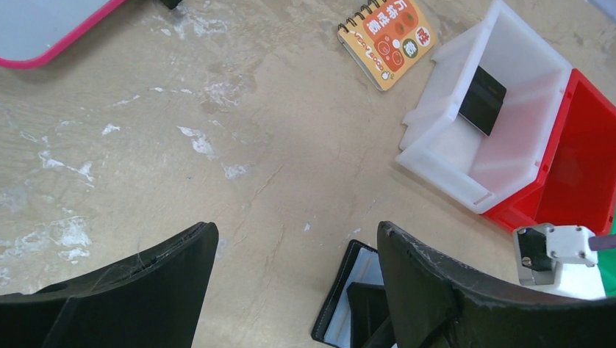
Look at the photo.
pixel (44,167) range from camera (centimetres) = 24.6
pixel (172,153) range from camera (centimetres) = 27.5
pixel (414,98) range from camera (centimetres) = 36.1
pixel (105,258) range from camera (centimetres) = 25.4
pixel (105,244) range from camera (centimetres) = 25.5
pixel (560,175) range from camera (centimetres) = 40.5
